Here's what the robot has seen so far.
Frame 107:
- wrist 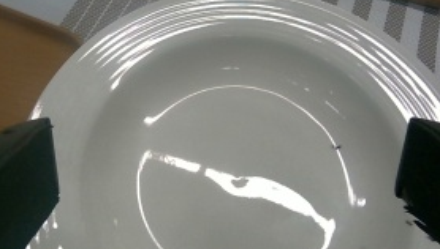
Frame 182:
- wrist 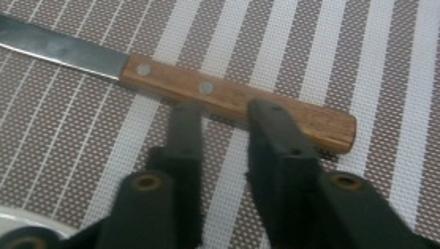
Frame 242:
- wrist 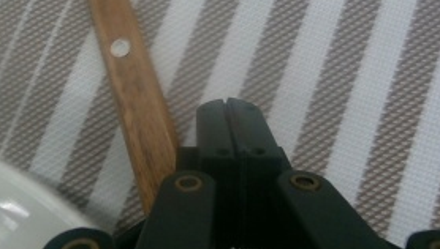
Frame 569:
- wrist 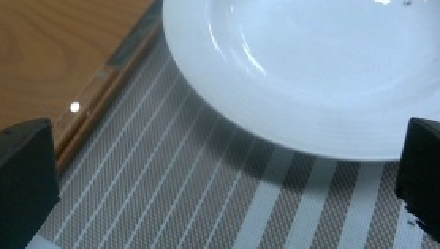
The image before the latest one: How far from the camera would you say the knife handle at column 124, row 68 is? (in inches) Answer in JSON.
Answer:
{"result_in": 4.1}
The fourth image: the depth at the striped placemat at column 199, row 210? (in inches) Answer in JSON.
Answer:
{"result_in": 7.3}
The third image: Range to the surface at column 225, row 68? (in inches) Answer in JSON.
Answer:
{"result_in": 4.5}
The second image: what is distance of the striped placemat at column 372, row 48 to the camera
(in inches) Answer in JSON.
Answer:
{"result_in": 6.5}
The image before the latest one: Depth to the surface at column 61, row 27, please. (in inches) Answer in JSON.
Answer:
{"result_in": 4.6}
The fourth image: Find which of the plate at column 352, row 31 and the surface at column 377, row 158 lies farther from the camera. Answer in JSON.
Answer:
{"result": "plate at column 352, row 31"}
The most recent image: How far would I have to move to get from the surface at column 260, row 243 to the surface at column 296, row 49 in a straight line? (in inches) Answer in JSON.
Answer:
{"result_in": 4.7}
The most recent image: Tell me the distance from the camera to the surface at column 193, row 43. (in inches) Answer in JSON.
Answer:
{"result_in": 7.9}
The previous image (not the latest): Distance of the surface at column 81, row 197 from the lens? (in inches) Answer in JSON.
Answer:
{"result_in": 4.3}
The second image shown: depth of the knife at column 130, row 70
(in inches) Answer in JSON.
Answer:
{"result_in": 5.6}
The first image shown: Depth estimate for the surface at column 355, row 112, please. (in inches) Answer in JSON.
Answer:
{"result_in": 7.3}
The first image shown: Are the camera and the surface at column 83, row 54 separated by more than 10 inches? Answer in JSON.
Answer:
{"result": false}
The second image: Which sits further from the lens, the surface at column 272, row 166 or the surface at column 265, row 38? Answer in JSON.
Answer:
{"result": "surface at column 265, row 38"}
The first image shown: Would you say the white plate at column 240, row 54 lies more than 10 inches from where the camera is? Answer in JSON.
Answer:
{"result": false}
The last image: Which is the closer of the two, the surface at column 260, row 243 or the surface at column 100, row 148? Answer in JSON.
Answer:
{"result": "surface at column 260, row 243"}
